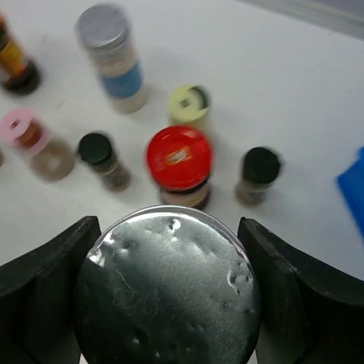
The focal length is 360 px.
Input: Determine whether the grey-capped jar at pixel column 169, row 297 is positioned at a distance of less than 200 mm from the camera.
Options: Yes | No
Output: Yes
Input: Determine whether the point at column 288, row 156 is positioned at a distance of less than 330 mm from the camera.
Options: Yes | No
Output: No
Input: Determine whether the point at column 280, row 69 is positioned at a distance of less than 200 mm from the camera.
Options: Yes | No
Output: No
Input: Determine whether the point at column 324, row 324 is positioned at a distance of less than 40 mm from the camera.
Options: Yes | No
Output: No
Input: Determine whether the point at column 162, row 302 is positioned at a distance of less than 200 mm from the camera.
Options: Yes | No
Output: Yes
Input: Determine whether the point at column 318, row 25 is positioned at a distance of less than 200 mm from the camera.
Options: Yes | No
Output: No
